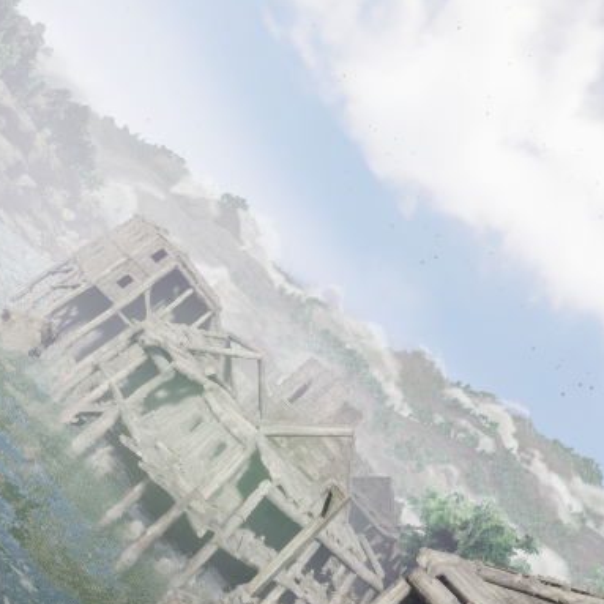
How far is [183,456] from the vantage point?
21286 millimetres

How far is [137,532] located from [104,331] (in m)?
21.3

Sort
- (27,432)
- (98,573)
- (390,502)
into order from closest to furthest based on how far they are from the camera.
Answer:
1. (98,573)
2. (27,432)
3. (390,502)

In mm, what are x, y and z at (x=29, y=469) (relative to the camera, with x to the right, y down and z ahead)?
(-8384, 5259, 16590)

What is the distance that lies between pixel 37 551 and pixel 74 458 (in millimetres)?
7489

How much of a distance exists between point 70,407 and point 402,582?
58.3 feet

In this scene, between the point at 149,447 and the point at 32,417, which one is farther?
the point at 32,417

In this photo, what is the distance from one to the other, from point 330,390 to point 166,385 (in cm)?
1775

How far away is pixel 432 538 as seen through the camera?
33841 millimetres

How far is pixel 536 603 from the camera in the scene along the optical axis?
12.0 m

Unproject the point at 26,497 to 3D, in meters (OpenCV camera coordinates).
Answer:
(-7.65, 5.54, 14.94)

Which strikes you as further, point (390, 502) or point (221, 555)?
point (390, 502)

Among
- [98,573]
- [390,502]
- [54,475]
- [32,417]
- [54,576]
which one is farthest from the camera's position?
[390,502]

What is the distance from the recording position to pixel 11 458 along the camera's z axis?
16.3m

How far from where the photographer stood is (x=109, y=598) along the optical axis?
13877 mm

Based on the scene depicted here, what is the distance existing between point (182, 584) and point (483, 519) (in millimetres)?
23959

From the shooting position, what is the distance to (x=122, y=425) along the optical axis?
23503mm

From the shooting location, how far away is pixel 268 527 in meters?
21.9

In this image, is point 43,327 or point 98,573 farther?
point 43,327

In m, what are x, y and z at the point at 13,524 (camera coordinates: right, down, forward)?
(-7.16, 5.63, 13.37)

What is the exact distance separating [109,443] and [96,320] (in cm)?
1354

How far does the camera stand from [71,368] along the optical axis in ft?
101

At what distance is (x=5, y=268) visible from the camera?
42640 mm
